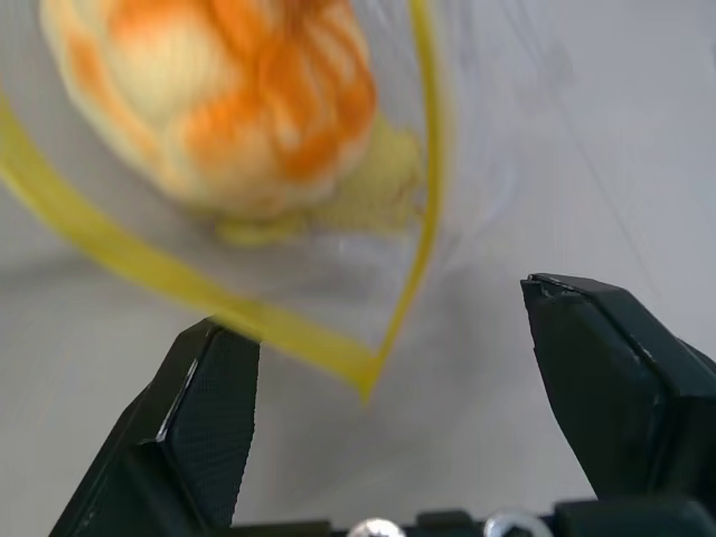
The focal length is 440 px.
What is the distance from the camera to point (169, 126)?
0.084m

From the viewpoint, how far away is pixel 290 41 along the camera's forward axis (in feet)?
0.279

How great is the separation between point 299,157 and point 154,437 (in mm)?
62

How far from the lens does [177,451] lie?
0.200 feet

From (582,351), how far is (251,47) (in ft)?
0.258

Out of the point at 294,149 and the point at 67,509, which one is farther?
the point at 294,149

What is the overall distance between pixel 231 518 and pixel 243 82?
7.7 cm

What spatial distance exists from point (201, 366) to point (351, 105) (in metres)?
0.069

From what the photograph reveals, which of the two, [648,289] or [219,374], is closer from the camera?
[219,374]

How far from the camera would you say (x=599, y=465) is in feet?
0.232

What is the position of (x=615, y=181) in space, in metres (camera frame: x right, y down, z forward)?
(0.115, -0.037, 0.191)

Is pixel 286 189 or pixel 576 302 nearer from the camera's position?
pixel 576 302

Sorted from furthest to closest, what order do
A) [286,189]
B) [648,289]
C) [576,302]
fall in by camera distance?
[648,289] > [286,189] > [576,302]

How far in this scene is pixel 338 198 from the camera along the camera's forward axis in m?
0.123

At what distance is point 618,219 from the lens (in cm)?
18.3

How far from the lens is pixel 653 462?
2.43 inches

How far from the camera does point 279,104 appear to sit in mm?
87

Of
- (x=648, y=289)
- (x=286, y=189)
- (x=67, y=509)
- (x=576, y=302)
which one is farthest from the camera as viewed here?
(x=648, y=289)

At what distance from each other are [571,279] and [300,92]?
66mm

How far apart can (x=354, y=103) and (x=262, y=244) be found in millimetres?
42

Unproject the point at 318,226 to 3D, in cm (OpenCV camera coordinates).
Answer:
(-0.9, -1.1, 11.9)

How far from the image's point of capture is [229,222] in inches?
4.30

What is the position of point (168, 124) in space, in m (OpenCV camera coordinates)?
(-0.035, -0.027, 0.084)
